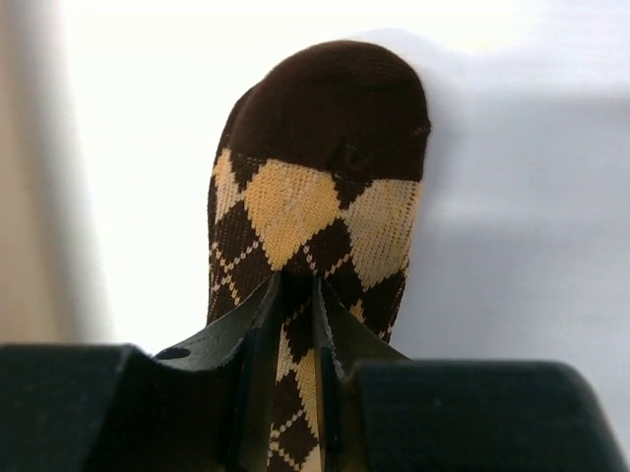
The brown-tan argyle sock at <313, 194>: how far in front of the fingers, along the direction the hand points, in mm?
13 mm
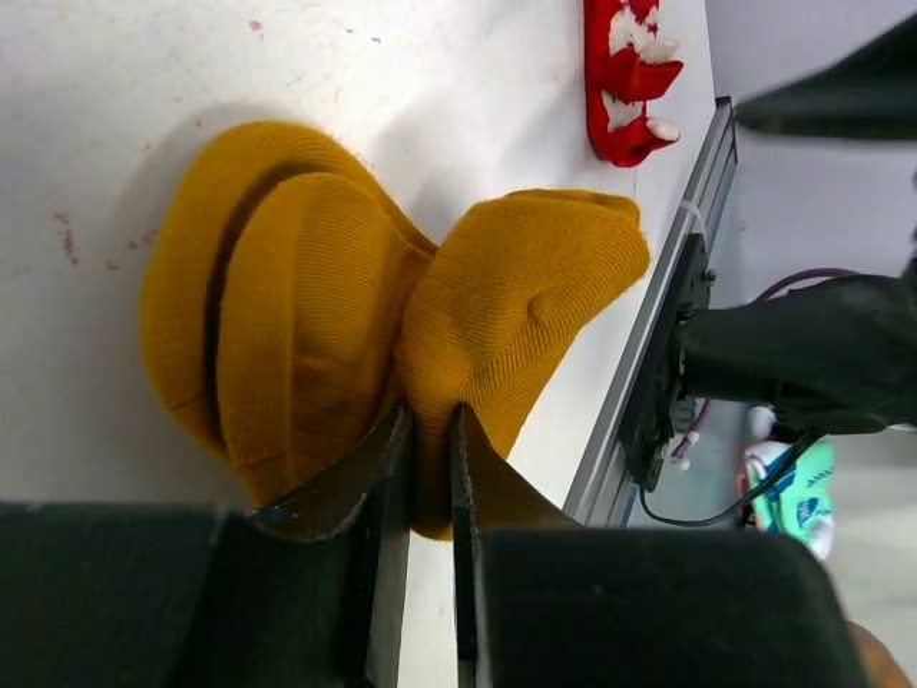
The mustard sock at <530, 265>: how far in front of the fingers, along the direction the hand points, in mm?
15 mm
